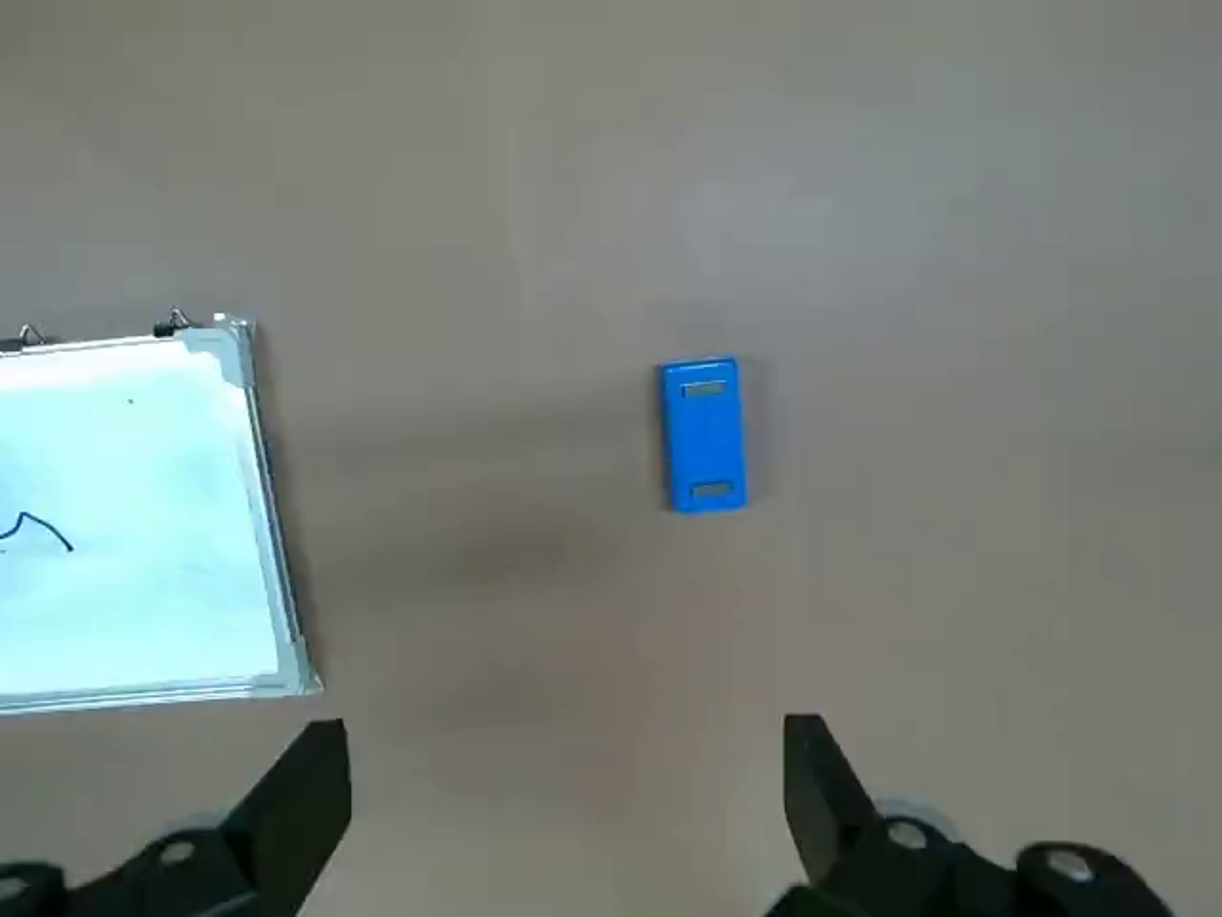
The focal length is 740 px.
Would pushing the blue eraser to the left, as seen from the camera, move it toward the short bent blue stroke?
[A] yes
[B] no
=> A
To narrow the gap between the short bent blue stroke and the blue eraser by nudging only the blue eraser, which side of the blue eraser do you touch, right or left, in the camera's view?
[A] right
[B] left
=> A
